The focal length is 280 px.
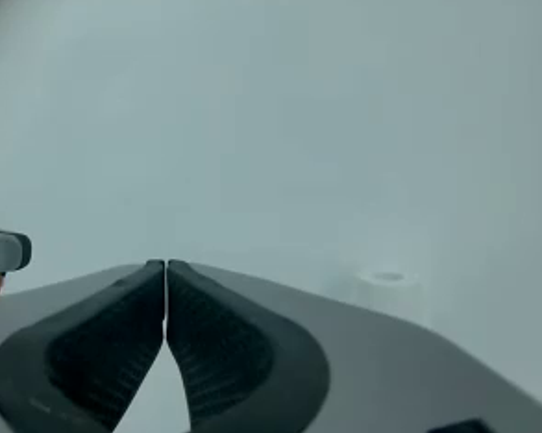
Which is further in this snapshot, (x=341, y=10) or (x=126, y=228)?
(x=126, y=228)

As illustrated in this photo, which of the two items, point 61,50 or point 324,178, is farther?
point 61,50

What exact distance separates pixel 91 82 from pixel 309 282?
27.37 inches

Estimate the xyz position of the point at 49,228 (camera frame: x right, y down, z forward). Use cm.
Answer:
(-60.0, 7.6, 63.9)

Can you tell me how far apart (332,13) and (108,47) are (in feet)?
1.86

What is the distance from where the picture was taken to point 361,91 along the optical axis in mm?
433

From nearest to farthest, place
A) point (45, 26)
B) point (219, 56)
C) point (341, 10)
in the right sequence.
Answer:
point (341, 10) < point (219, 56) < point (45, 26)

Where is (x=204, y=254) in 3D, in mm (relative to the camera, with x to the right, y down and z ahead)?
(-116, 72, 517)

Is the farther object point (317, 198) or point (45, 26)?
point (45, 26)

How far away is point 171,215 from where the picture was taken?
53.2 centimetres

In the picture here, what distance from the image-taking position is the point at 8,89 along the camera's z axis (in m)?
0.70

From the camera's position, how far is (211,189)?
507mm

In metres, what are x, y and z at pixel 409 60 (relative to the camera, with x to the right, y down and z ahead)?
(0.237, -0.224, 0.410)

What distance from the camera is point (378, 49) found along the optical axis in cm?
41.9

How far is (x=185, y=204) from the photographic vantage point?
0.52 metres

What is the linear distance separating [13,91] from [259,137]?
40.16 inches

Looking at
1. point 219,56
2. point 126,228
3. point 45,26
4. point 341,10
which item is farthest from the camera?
point 45,26

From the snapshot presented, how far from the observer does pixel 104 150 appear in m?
0.57

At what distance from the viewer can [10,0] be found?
2.383 ft

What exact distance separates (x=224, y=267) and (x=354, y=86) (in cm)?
37.0

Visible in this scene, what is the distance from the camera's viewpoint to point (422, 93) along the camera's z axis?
0.41m

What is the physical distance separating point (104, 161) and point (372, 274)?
1.917 ft

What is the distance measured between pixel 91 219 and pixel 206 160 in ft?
1.11
